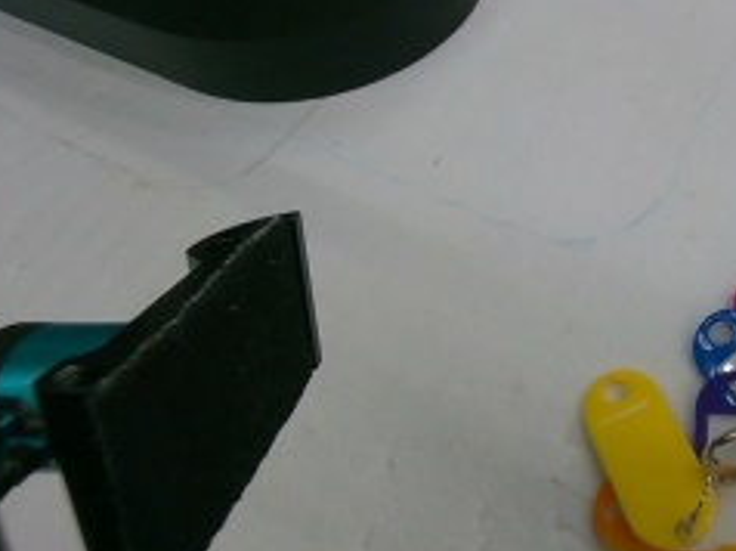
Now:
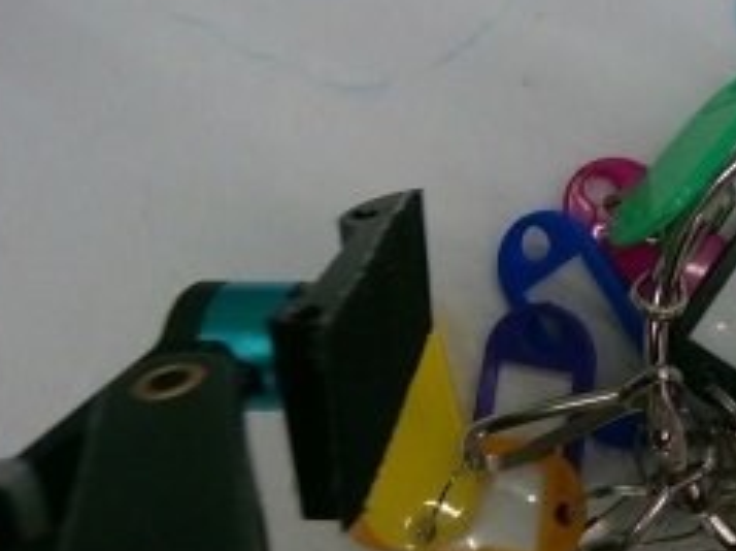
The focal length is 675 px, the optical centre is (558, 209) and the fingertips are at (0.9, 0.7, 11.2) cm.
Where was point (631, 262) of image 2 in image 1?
out of view
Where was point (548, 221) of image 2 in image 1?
[728, 316]
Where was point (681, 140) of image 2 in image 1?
out of view
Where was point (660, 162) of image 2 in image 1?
out of view
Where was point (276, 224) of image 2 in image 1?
[526, 332]
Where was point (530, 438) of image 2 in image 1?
out of view
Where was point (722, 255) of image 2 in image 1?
out of view
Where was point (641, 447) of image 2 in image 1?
out of view
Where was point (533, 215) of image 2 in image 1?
[716, 313]
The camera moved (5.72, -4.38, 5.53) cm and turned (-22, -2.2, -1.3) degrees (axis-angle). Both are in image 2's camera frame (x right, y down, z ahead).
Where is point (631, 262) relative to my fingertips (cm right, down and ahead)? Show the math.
Match in image 1: out of view, so can't triangulate
Depth ≈ 12.4 cm
Right of the camera = (x - centre x) * depth / focal length = (631 - 558) * 12.4 / 675 = 1.3 cm
Down from the camera = (y - centre y) * depth / focal length = (262 - 209) * 12.4 / 675 = 1.0 cm
Offset = (right, down, depth) - fingertips = (1.3, 1.0, 12.4) - (0.9, 0.7, 11.2) = (0.4, 0.3, 1.2) cm
Between the fingers? maybe
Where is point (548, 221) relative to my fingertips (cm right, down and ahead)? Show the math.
Match in image 1: (728, 316)
Lens distortion: small
Without the rotation = (728, 316) rotated by (22, 2.2, 1.3) degrees = (759, 57)
Disparity in x = 759 - 548 = 211 px
Pixels from centre = 759 - 558 = 201 px
Depth = (focal length * move right - pixels from centre * move ahead) / disparity = (675 * 5.72 - 201 * 5.53) / 211 = (3861 - 1111.53) / 211 = 2749.47 / 211 = 13.0 cm
Right of the camera = (x - centre x) * depth / focal length = (548 - 558) * 13.0 / 675 = -0.2 cm
Down from the camera = (y - centre y) * depth / focal length = (221 - 209) * 13.0 / 675 = 0.2 cm
Offset = (right, down, depth) - fingertips = (-0.2, 0.2, 13.0) - (0.9, 0.7, 11.2) = (-1.1, -0.5, 1.8) cm
Between the fingers? no
